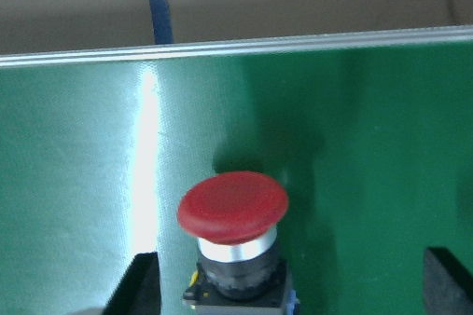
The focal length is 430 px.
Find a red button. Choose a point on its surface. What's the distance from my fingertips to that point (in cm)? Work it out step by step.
Where the fingertips would meet: pixel (288, 258), depth ≈ 16.0 cm
Red button: pixel (232, 207), depth ≈ 14.7 cm
Forward = object depth - fingertip depth = 14.7 - 16.0 = -1.3 cm
Right of the fingertips ≈ -2.0 cm
Down from the fingertips ≈ -2.2 cm
Total distance = √(forward² + right² + down²) = √((-1.3)² + (-2.0)² + (-2.2)²) = 3.2 cm
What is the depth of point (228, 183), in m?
0.16
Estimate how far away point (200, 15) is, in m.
0.22
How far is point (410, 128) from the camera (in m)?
0.15
